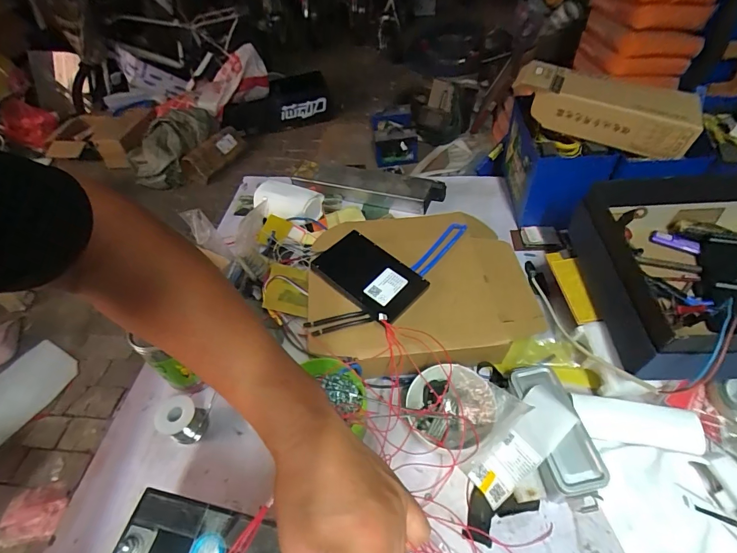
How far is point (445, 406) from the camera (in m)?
0.496
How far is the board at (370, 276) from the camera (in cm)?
61.0
